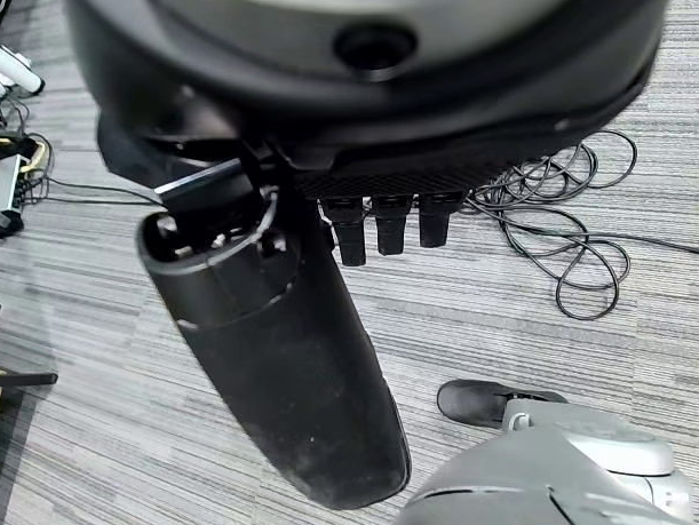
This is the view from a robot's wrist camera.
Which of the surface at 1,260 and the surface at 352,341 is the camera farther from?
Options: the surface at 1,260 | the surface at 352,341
the surface at 1,260
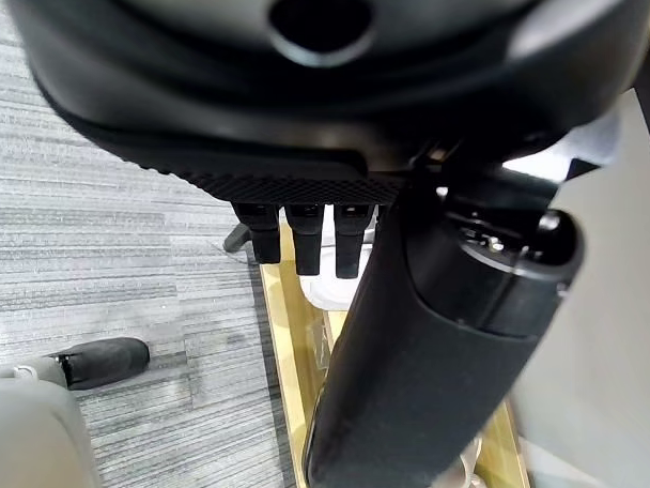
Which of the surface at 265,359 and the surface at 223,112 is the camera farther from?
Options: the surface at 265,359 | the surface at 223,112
the surface at 265,359
